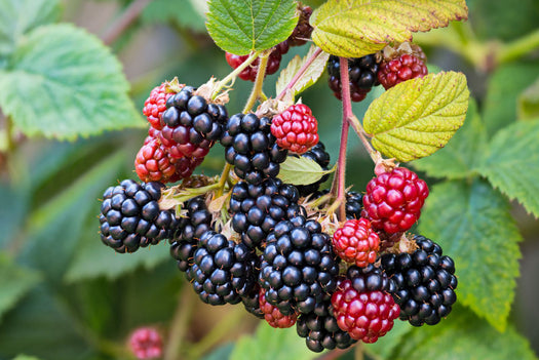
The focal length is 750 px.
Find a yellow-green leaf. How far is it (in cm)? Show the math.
Location: (418, 115)
Edges: (372, 142), (467, 87)
Apparent size = √((467 − 372)² + (142 − 87)²) = 110 px
Real size ≈ 3.1 cm
Distance from the camera = focal length × real size ÷ apparent size = 750 × 3.1 ÷ 110 = 21.1 cm
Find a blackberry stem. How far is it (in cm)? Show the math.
Location: (343, 142)
Edges: (339, 220), (345, 57)
Apparent size = √((345 − 339)² + (220 − 57)²) = 163 px
Real size ≈ 4.6 cm
Distance from the camera = focal length × real size ÷ apparent size = 750 × 4.6 ÷ 163 = 21.2 cm
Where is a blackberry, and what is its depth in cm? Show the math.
Location: (298, 266)
Edges: (294, 312), (302, 215)
Apparent size = √((302 − 294)² + (312 − 215)²) = 97 px
Real size ≈ 2.6 cm
Distance from the camera = focal length × real size ÷ apparent size = 750 × 2.6 ÷ 97 = 20.1 cm
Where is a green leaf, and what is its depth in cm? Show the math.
Location: (476, 244)
Edges: (453, 182), (505, 326)
Apparent size = √((505 − 453)² + (326 − 182)²) = 153 px
Real size ≈ 5.6 cm
Distance from the camera = focal length × real size ÷ apparent size = 750 × 5.6 ÷ 153 = 27.5 cm
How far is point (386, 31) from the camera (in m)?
0.206
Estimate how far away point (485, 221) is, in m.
0.278
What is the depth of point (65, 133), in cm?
30.4
